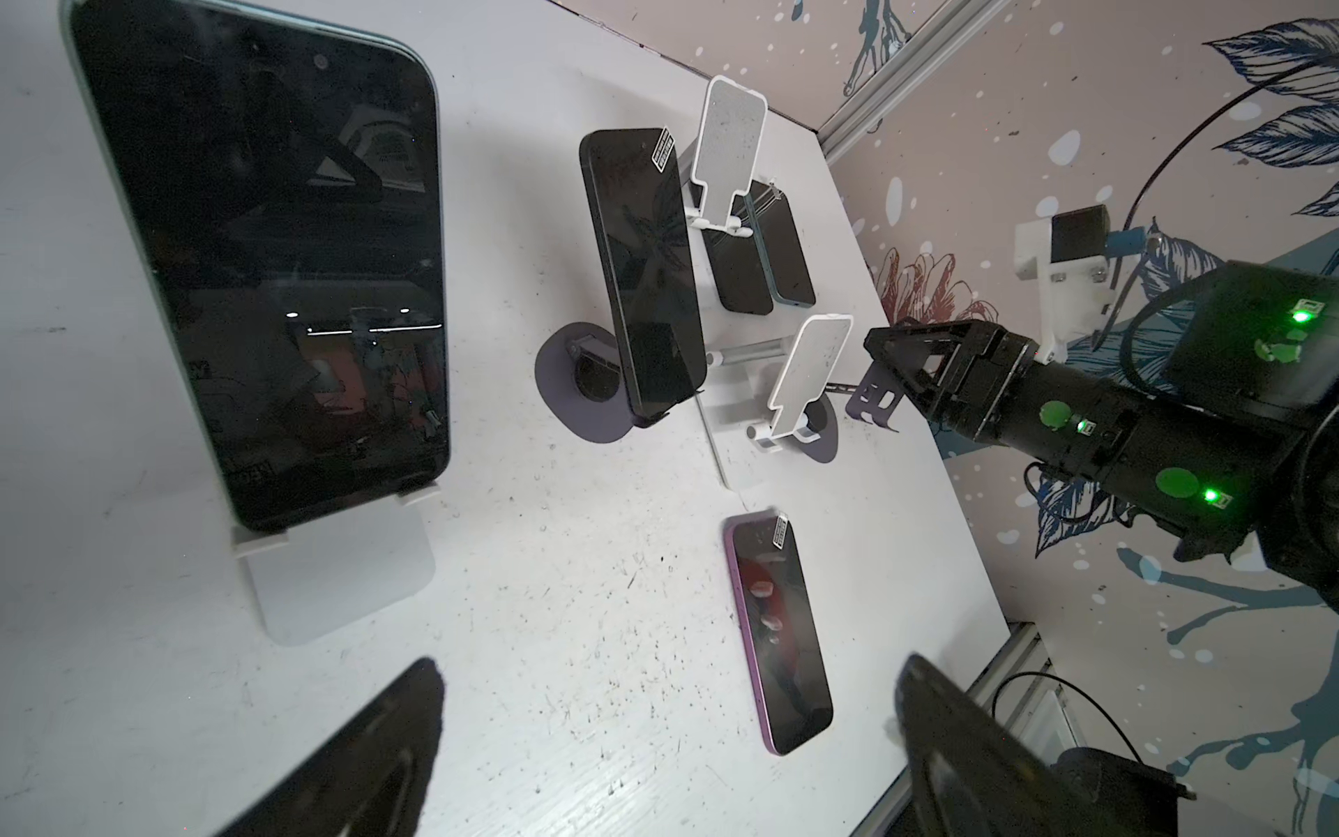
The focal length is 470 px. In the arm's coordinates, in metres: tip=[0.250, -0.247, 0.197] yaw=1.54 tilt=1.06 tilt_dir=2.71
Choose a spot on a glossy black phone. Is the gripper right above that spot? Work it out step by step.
Glossy black phone: at (276, 276)
Going straight down, the gripper lands at: (441, 669)
Offset right in the image: about -0.090 m
Offset up in the image: about 0.093 m
Image right, in the arm's axes = (cos(yaw), sin(yaw)) = (cos(1.54), sin(1.54)) = (0.031, 1.000)
Image up, in the arm's axes = (-sin(yaw), cos(yaw)) = (-1.000, 0.031)
Move = offset right * image right + offset up * image up = -0.090 * (0.031, 1.000) + 0.093 * (-1.000, 0.031) = (-0.096, -0.087) m
Goal = tip + move = (0.250, -0.247) + (-0.096, -0.087) = (0.154, -0.334) m
Length of the move = sqrt((-0.096)^2 + (-0.087)^2) = 0.130 m
Lined up (within 0.02 m)? 0.130 >= 0.02, so no
